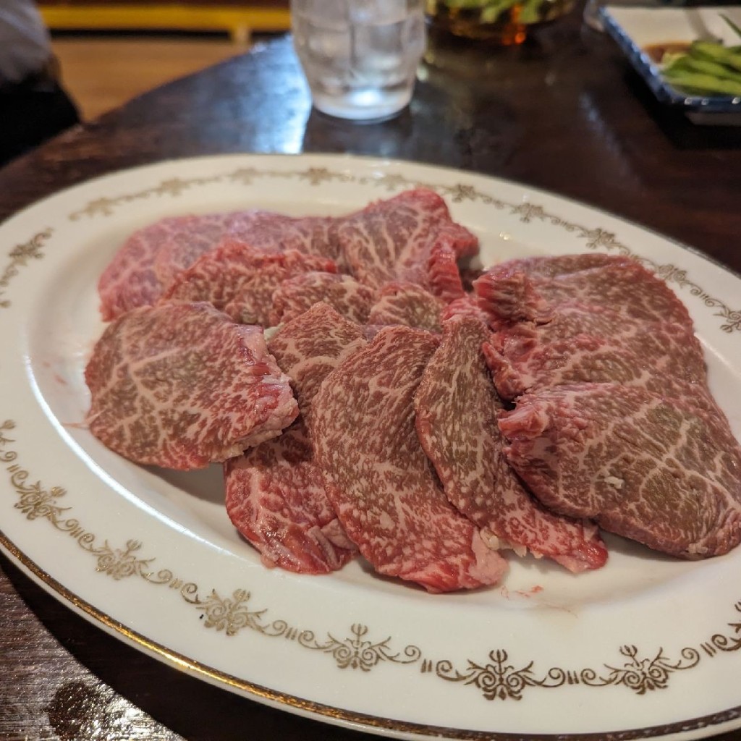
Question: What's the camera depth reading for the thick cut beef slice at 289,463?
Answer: roughly 10.5 inches

